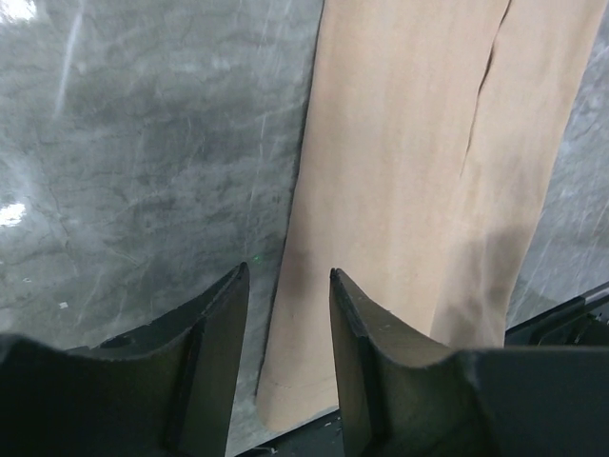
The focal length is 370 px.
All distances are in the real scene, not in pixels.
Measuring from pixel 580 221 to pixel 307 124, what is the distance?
34.1 cm

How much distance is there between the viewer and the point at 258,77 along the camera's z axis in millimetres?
152

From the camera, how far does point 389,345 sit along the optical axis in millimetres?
76

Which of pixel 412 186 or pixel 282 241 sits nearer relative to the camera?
pixel 282 241

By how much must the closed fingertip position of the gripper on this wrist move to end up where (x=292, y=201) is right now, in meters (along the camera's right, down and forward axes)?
(0.001, -0.032, 0.030)

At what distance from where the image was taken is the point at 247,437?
214 mm

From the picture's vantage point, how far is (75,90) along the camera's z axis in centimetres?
12.1

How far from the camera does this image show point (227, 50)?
143mm

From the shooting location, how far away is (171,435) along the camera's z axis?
7.1 centimetres

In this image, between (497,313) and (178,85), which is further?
(497,313)

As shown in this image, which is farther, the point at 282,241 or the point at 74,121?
the point at 282,241

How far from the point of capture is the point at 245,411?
20.7 cm

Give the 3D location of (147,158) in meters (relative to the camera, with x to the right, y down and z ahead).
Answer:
(-0.058, -0.027, 0.139)

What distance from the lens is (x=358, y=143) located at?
7.46 inches

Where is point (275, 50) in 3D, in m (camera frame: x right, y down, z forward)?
(-0.011, -0.074, 0.152)

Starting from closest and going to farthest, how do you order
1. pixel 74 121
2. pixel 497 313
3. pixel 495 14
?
pixel 74 121 < pixel 495 14 < pixel 497 313

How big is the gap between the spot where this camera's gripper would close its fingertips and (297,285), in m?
0.049

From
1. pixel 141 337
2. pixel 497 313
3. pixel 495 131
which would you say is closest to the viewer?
pixel 141 337

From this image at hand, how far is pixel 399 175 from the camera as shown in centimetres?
21.2

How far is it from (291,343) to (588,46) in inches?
11.43

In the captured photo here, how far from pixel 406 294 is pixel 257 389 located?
0.376ft

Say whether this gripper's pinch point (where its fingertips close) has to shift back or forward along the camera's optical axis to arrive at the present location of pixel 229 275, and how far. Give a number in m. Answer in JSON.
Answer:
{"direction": "back", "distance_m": 0.018}

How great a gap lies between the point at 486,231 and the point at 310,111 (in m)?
0.177

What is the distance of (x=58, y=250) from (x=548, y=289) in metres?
0.421

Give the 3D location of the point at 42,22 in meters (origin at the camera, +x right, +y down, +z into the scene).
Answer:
(-0.079, -0.063, 0.112)

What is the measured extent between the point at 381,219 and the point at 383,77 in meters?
0.076

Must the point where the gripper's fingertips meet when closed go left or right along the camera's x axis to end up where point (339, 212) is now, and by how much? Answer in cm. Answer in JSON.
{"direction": "right", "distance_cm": 2.5}
